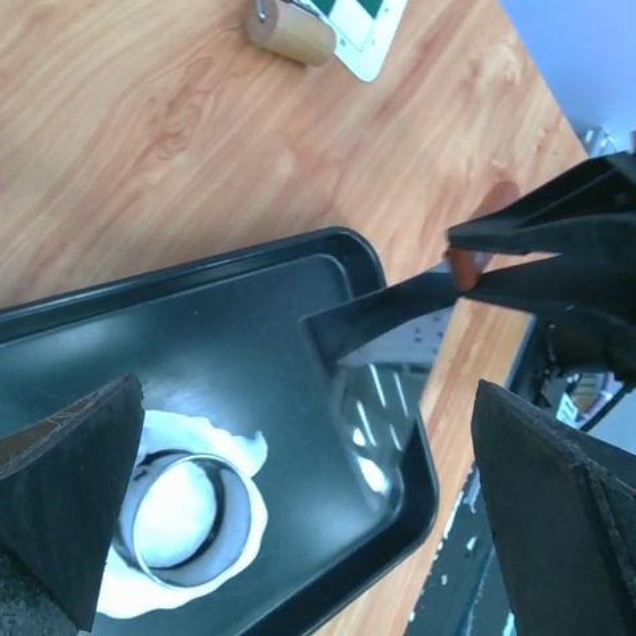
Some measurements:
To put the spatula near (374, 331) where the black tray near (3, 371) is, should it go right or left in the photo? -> Left
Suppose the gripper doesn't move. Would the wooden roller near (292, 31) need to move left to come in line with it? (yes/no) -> No
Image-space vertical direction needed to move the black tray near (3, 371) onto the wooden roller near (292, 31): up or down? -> Up
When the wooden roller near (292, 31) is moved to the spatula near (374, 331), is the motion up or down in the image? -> Down
